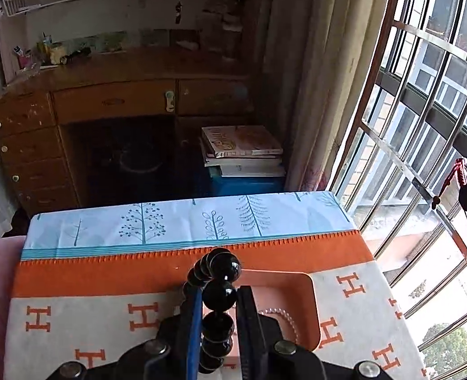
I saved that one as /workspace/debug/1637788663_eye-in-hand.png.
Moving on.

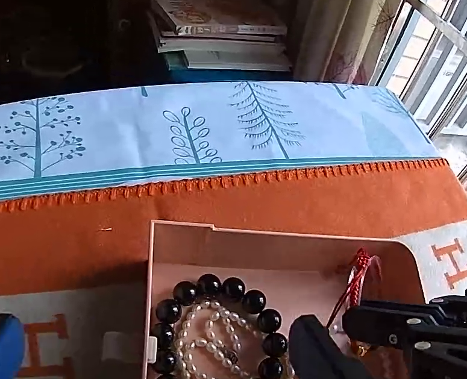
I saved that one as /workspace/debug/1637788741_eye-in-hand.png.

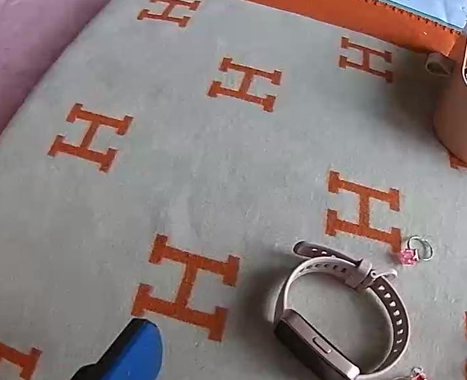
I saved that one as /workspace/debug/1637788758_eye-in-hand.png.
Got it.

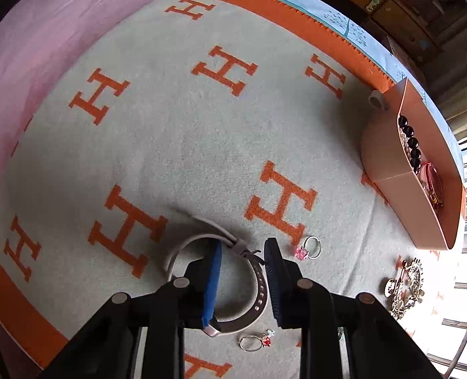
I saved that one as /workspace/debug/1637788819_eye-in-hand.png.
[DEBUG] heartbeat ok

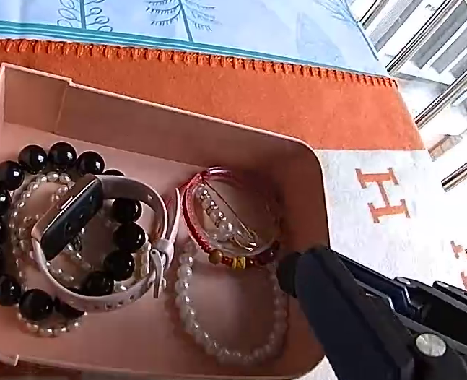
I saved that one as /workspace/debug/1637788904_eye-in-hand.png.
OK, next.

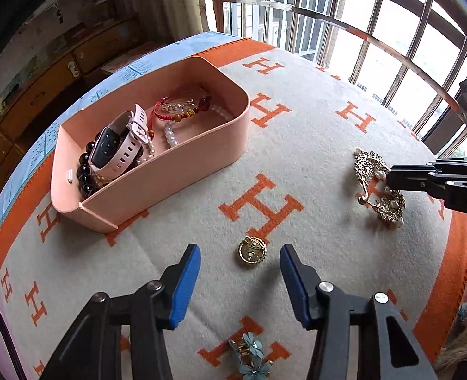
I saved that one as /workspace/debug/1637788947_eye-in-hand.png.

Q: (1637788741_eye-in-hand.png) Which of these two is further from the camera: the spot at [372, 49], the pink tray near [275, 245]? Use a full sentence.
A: Of the two, the spot at [372, 49] and the pink tray near [275, 245], the farther is the spot at [372, 49].
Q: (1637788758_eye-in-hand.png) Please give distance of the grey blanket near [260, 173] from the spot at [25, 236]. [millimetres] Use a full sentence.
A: The grey blanket near [260, 173] and the spot at [25, 236] are 138 mm apart.
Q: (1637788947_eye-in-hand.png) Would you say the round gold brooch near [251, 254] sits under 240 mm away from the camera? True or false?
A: true
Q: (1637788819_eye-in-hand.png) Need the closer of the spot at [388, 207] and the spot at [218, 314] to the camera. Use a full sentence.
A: Checking the spot at [388, 207] against the spot at [218, 314], the one with less depth is the spot at [218, 314].
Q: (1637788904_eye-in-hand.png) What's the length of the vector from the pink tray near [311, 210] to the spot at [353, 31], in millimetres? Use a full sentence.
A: The distance separating the pink tray near [311, 210] and the spot at [353, 31] is roughly 264 mm.
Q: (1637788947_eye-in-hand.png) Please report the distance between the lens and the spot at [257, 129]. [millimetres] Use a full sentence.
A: From the lens, the spot at [257, 129] is about 178 mm away.
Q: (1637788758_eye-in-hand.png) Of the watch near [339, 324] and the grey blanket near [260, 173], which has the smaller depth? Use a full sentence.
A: Between the grey blanket near [260, 173] and the watch near [339, 324], the nearer to the camera turns out to be the watch.
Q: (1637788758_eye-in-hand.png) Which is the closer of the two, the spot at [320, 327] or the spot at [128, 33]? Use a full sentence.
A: Looking at the spot at [320, 327] and the spot at [128, 33], what sits nearer the lens is the spot at [320, 327].
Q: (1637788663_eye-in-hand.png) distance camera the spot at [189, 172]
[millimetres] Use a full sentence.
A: The spot at [189, 172] sits 1233 mm from the camera.
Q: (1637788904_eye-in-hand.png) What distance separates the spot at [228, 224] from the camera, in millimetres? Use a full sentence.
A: The distance between the lens and the spot at [228, 224] is 241 mm.
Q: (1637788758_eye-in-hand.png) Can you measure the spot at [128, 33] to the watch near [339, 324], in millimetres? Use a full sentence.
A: Measured point to point, the spot at [128, 33] and the watch near [339, 324] are 261 mm apart.
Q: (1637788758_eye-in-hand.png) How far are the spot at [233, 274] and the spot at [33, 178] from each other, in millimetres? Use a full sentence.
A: The Euclidean distance from the spot at [233, 274] to the spot at [33, 178] measures 132 mm.
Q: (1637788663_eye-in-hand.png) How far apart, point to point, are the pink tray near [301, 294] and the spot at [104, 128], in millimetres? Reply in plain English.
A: Straight-line distance, the pink tray near [301, 294] to the spot at [104, 128]: 1259 mm.
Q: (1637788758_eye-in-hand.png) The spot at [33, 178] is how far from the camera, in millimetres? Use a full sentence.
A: The spot at [33, 178] is at a depth of 219 mm.
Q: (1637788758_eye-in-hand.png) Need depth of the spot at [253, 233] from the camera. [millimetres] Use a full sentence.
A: Seen from the camera, the spot at [253, 233] lies at a depth of 208 mm.
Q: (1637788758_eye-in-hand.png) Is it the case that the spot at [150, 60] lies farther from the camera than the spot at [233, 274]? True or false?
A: true
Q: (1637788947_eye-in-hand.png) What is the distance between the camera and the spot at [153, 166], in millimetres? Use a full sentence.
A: From the lens, the spot at [153, 166] is about 113 mm away.
